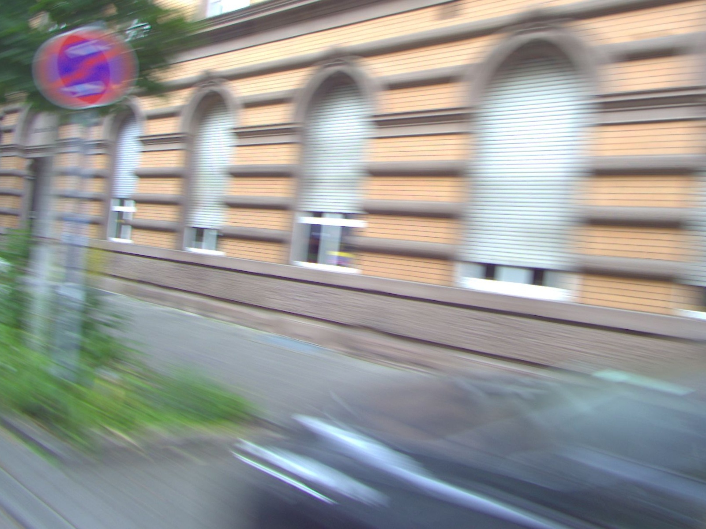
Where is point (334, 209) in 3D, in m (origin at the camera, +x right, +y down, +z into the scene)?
(-0.32, -0.93, 7.72)

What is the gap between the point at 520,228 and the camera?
600cm

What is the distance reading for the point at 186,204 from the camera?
384 inches

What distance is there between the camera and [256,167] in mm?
8200

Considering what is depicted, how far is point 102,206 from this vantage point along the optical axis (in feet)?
37.5

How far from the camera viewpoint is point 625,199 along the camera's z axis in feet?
16.6

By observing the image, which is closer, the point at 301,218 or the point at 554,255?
the point at 554,255

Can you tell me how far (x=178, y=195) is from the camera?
962 centimetres

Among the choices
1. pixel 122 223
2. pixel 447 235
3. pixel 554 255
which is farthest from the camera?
pixel 122 223

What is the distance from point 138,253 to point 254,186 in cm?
376

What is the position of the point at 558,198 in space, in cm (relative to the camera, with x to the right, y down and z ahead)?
(274, -84, 577)

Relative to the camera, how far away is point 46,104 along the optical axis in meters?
3.83

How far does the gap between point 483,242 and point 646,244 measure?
199cm

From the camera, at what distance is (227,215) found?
28.5 ft

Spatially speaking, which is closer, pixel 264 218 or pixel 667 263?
pixel 667 263

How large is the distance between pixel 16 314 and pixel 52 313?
58 cm

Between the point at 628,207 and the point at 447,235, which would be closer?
the point at 628,207

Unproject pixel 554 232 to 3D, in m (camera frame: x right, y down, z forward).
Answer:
(2.68, -0.41, 5.76)

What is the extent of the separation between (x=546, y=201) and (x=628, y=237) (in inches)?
44.8

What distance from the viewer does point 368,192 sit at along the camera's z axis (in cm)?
697

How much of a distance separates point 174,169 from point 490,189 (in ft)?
22.1

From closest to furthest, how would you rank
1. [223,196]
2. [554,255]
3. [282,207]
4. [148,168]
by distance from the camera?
[554,255]
[282,207]
[223,196]
[148,168]

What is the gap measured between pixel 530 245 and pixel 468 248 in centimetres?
86
